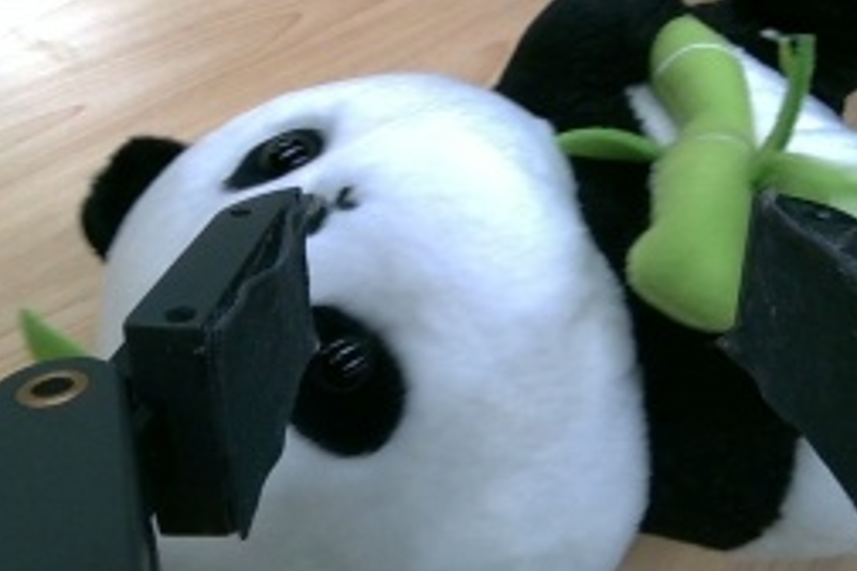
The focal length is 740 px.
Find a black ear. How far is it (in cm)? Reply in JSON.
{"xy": [144, 154], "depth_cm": 18.0}
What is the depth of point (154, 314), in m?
0.071
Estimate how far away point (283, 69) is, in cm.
29.4
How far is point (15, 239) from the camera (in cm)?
22.8
